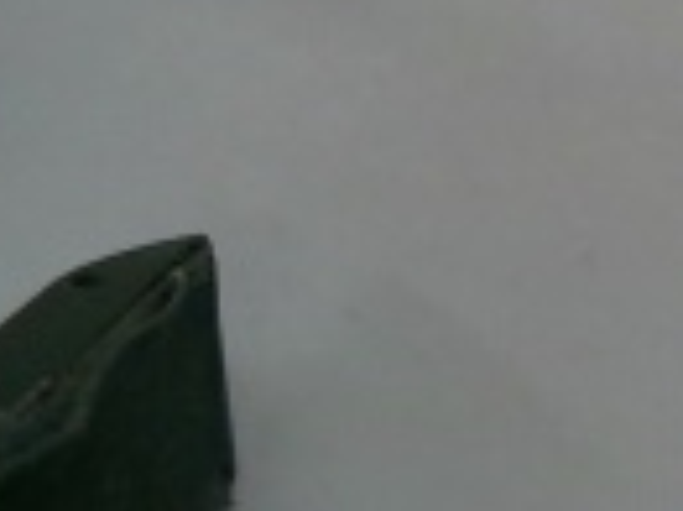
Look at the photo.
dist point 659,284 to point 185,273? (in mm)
44 millimeters
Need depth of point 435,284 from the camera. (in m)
0.108 meters
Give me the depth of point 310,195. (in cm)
11.6 centimeters
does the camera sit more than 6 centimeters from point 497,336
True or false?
True
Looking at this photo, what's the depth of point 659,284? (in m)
0.104 meters
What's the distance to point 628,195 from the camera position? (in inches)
4.3 inches
